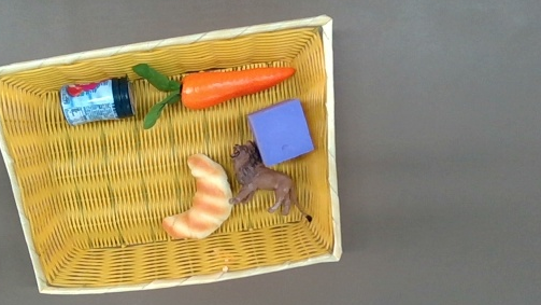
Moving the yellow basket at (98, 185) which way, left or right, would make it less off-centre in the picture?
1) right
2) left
1
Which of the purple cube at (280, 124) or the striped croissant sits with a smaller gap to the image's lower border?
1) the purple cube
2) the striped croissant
2
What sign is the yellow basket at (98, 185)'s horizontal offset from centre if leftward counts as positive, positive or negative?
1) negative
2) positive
2
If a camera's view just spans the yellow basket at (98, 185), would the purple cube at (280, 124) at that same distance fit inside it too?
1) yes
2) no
1
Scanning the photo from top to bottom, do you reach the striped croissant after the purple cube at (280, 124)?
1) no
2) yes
2
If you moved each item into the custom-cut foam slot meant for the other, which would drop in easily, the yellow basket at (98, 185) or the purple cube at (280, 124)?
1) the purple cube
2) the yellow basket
1
